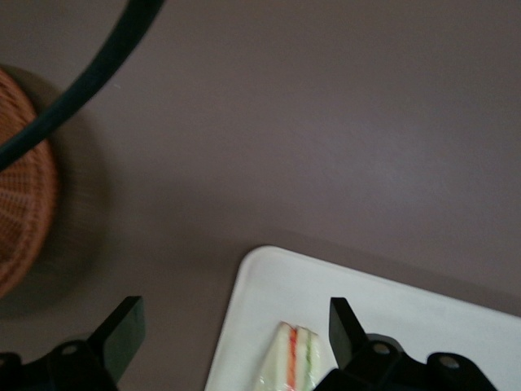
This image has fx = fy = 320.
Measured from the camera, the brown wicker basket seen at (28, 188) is 343 millimeters away.
